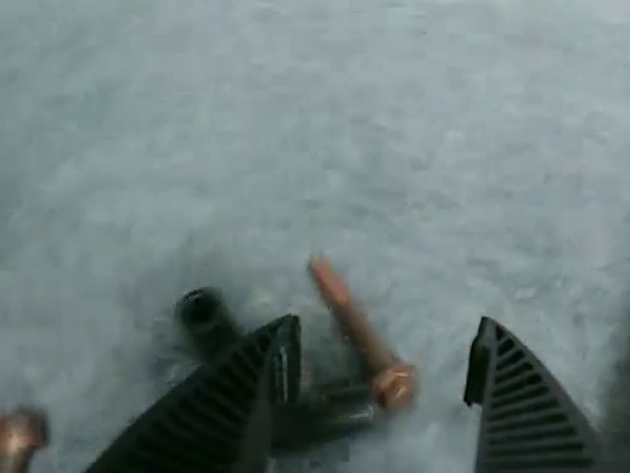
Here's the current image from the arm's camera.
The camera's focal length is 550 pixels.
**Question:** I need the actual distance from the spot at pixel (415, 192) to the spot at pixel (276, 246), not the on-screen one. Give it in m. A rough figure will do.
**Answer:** 0.07 m

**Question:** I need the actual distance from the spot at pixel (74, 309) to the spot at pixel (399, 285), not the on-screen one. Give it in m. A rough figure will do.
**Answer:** 0.14 m

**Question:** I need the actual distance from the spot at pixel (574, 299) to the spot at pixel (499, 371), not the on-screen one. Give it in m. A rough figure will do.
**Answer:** 0.14 m

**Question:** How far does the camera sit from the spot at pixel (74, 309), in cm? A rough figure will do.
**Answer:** 25 cm

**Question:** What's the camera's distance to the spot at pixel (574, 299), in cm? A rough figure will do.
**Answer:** 22 cm

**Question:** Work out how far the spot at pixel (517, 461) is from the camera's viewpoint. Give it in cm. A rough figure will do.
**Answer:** 8 cm

